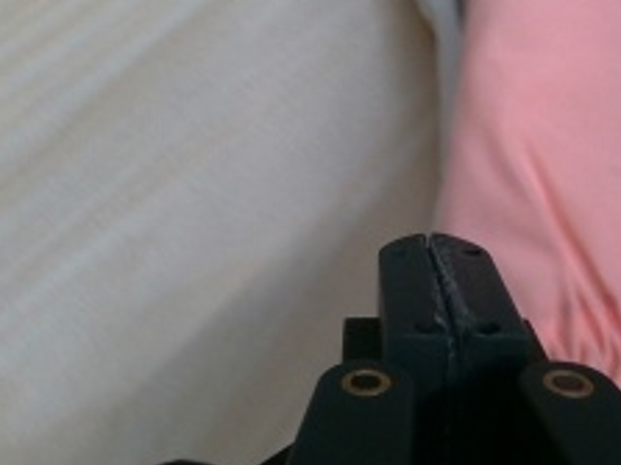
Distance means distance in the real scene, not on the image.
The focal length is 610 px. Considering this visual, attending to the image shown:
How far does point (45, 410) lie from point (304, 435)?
87mm

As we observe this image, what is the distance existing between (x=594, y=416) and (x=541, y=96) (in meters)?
0.086

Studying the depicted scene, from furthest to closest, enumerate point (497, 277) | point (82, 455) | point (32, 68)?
point (32, 68) → point (82, 455) → point (497, 277)

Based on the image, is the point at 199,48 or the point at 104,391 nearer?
the point at 104,391

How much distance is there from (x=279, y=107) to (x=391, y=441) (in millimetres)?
103

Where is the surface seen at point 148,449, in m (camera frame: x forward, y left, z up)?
(0.129, 0.033, -0.045)

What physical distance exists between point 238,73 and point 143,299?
5.8 cm

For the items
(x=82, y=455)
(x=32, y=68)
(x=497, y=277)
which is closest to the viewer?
(x=497, y=277)

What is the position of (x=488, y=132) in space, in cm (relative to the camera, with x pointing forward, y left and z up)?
(12.2, -3.7, 2.1)

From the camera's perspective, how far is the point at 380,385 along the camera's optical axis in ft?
0.239

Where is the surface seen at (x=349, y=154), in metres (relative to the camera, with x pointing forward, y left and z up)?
(0.147, -0.010, 0.019)

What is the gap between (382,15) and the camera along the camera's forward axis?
0.157 meters

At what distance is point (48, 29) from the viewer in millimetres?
153

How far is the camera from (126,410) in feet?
0.428

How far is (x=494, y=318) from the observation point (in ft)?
0.263

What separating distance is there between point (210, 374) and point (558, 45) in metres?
0.107

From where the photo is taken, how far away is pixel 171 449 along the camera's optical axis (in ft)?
0.422

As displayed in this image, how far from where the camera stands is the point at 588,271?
12.1 centimetres

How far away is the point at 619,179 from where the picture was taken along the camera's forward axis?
0.129 m

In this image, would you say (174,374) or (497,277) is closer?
(497,277)

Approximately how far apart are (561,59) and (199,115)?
3.36 inches

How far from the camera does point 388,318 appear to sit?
0.269ft
